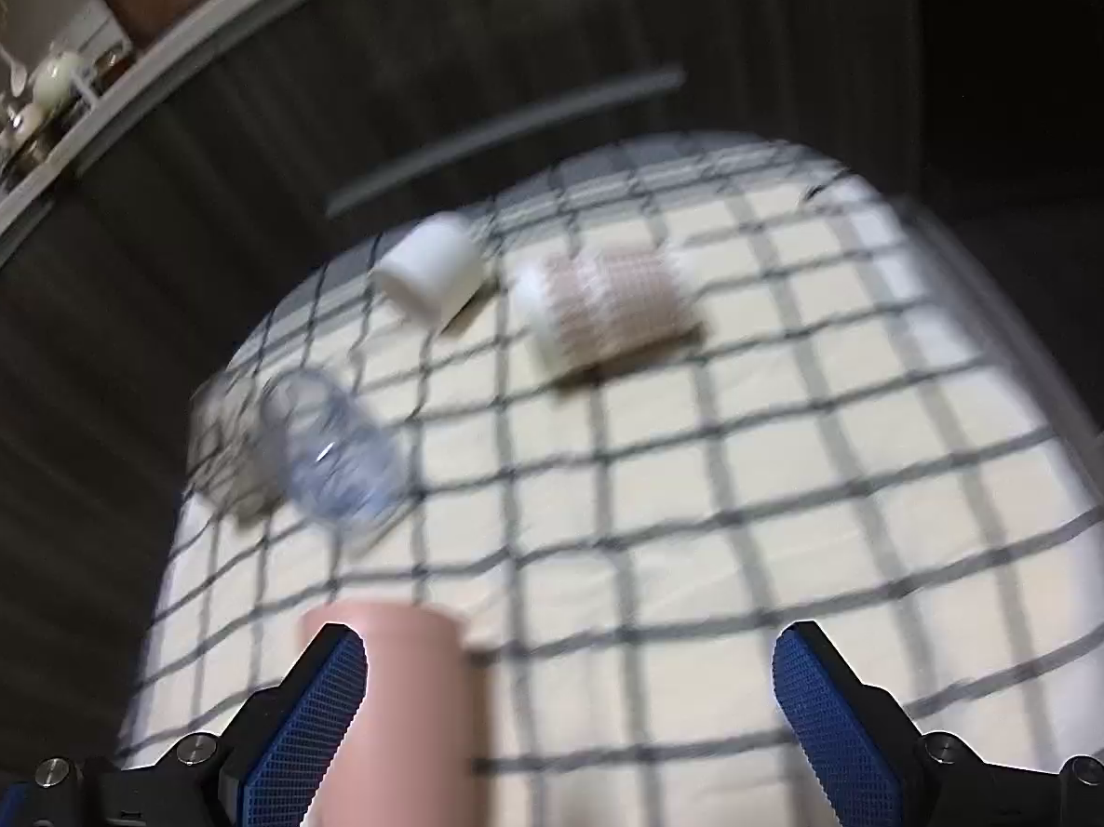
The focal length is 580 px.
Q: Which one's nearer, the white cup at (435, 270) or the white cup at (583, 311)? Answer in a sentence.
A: In this photo, of the white cup at (435, 270) and the white cup at (583, 311), the one closer to the camera is the white cup at (583, 311).
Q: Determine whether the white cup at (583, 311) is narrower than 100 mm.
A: Yes
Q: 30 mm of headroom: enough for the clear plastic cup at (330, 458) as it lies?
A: No
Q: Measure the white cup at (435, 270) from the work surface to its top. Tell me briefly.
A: The white cup at (435, 270) stands 66 mm high.
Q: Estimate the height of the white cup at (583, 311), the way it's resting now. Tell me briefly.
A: The white cup at (583, 311) stands 65 mm high.
